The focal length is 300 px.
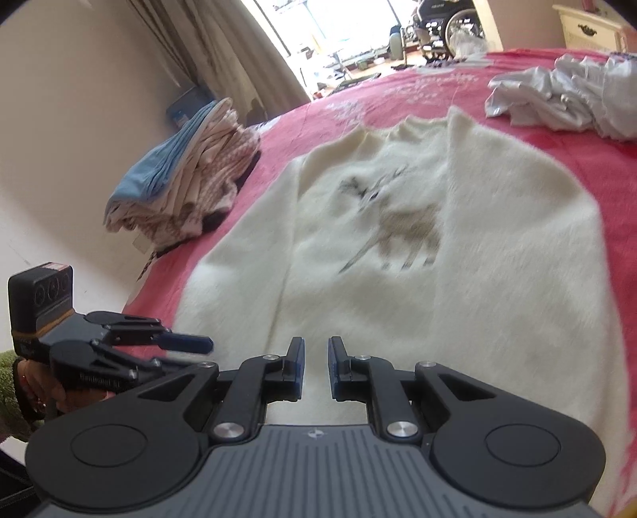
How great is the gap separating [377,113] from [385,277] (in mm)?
377

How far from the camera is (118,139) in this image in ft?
3.559

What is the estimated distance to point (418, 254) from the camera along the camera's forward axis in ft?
0.828

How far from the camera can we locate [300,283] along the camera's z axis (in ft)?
0.999

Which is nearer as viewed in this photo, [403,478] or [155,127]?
[403,478]

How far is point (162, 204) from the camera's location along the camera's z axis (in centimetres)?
44.6

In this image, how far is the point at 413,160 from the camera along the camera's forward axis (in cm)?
34.3

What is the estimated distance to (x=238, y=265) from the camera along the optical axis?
0.371 meters

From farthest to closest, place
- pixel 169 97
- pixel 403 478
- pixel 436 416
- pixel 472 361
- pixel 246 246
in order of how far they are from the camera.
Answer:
pixel 169 97 > pixel 246 246 > pixel 472 361 > pixel 436 416 > pixel 403 478

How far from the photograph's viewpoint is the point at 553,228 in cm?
18.9

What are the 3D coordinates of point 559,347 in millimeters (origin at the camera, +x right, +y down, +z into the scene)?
(157, 48, 144)

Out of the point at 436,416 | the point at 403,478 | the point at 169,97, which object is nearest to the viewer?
the point at 403,478

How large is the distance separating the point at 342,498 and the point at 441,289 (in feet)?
0.664

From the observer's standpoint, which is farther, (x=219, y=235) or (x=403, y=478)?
(x=219, y=235)

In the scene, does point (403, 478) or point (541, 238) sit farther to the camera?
point (541, 238)

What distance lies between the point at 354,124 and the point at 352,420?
49.2cm

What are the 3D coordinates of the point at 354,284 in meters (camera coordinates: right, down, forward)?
(0.030, 0.009, 0.269)

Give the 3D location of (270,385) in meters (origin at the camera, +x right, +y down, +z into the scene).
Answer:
(-0.016, 0.035, 0.086)

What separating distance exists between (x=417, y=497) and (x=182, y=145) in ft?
1.856

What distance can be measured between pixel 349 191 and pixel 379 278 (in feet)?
0.517

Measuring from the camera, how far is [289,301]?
298 millimetres

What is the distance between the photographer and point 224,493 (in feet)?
0.124

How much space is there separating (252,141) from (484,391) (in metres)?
0.626
